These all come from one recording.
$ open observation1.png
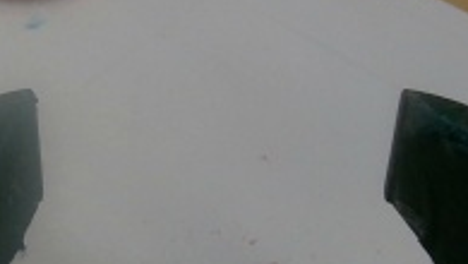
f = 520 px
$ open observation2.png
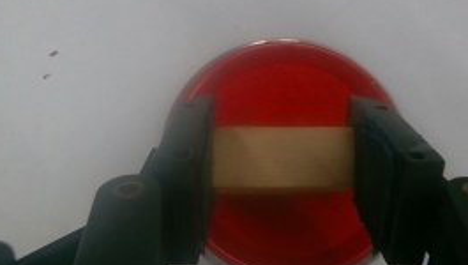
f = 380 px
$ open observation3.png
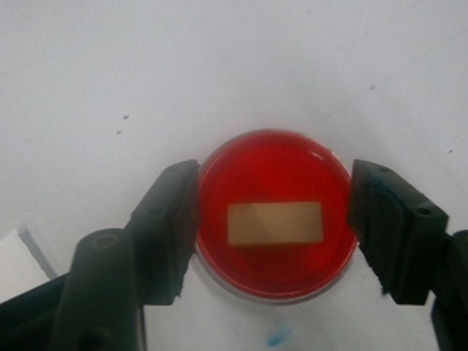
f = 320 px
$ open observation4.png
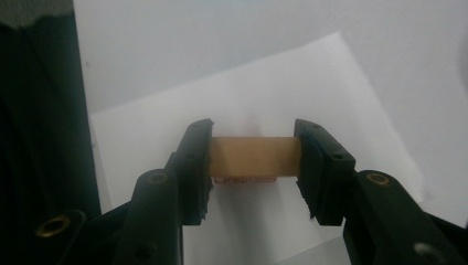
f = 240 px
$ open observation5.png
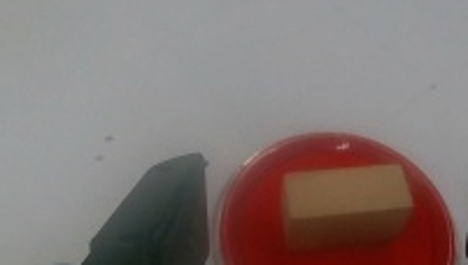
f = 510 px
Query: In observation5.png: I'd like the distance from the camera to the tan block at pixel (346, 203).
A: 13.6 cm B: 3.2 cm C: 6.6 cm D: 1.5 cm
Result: A
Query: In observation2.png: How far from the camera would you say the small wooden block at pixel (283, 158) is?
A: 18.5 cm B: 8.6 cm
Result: B
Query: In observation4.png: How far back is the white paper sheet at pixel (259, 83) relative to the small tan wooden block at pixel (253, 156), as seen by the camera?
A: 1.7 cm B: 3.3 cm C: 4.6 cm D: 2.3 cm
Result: C
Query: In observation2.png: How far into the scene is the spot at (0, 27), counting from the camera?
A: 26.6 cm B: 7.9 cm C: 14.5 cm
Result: C
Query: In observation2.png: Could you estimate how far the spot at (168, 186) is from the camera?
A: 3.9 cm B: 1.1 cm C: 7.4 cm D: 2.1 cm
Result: C
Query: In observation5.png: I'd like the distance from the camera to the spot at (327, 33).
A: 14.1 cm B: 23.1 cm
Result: B
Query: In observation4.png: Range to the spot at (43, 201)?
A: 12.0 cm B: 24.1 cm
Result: A
